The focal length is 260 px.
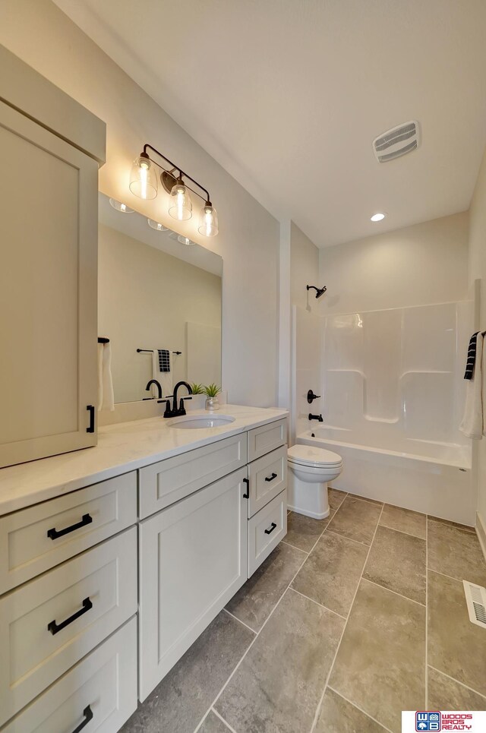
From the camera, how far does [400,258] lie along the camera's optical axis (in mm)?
2705

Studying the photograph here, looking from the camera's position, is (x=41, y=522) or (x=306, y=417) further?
(x=306, y=417)

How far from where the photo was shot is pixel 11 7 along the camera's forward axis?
90 centimetres

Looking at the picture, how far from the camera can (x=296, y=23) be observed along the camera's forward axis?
42.7 inches

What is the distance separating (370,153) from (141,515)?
2415 millimetres

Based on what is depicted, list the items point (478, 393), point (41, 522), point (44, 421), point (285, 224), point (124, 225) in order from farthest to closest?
1. point (285, 224)
2. point (478, 393)
3. point (124, 225)
4. point (44, 421)
5. point (41, 522)

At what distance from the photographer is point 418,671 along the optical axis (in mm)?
1015

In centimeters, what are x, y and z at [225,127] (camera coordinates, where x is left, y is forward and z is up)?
(11, 156, 146)

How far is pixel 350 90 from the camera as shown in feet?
4.40

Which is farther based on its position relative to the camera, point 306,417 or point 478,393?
point 306,417

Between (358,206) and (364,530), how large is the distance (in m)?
2.71

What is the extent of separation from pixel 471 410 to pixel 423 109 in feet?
5.93

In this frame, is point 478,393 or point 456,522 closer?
point 478,393

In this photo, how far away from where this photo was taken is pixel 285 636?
3.72ft

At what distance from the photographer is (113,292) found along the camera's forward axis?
1230 millimetres

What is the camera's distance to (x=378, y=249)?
2824 millimetres

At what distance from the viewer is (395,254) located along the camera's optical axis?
2734 mm

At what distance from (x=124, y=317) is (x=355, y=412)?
2597mm

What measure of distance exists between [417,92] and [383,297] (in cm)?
174

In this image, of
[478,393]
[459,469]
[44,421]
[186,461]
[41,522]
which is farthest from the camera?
[459,469]

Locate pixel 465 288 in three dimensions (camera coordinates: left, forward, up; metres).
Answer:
(-2.10, 2.41, 0.74)

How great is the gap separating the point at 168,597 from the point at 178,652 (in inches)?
9.7

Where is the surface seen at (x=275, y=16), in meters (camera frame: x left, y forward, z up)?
(-0.13, 1.06, 1.46)
